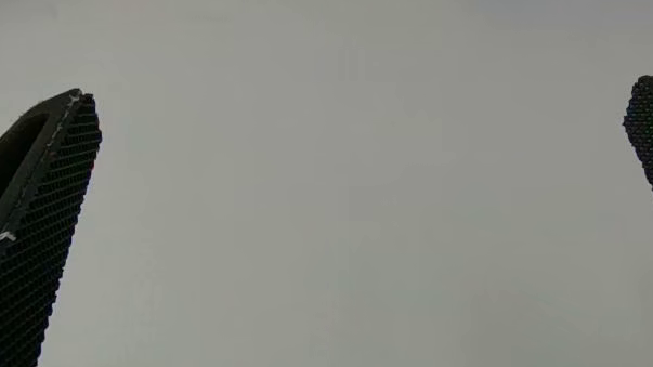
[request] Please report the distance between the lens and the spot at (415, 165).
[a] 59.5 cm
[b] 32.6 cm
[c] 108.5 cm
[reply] b
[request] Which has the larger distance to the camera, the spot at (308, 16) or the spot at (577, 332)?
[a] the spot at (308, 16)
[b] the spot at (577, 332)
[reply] a
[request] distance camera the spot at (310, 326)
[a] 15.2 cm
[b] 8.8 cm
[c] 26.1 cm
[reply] c
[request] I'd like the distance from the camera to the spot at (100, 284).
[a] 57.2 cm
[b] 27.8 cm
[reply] b
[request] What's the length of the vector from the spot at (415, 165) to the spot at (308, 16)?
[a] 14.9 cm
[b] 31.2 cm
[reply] a
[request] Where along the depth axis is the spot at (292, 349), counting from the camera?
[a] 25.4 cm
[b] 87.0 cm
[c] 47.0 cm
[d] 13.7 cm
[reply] a
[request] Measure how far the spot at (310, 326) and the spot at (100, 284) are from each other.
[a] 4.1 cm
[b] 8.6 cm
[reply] b
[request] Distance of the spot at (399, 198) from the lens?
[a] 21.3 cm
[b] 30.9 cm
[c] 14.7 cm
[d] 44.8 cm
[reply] b
